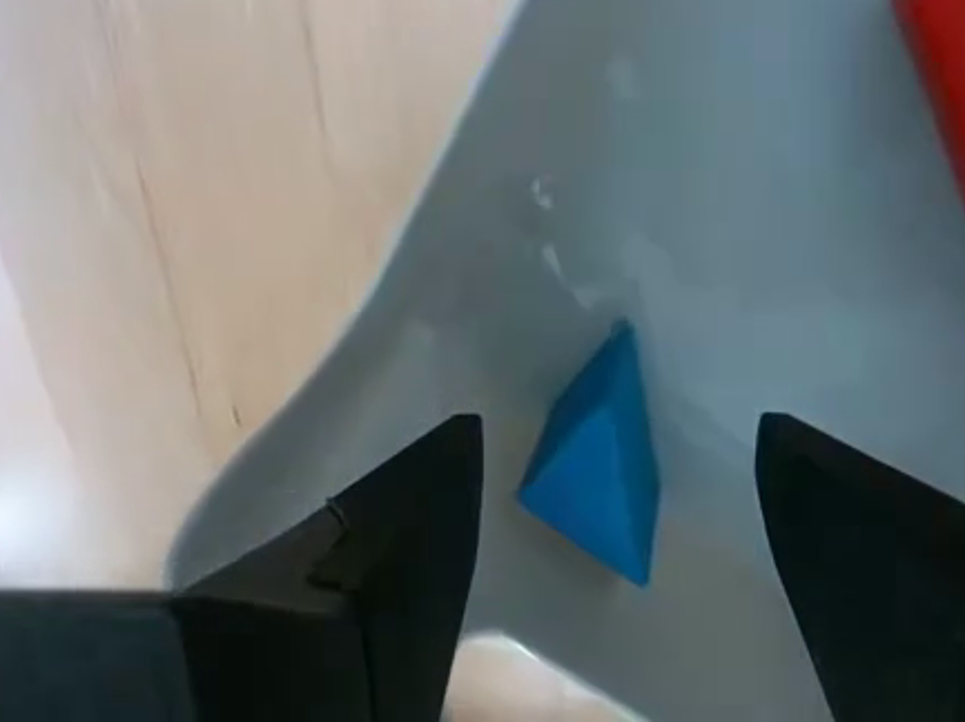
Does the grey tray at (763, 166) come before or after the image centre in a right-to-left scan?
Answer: Before.
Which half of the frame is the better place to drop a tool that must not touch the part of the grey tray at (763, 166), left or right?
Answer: Left.
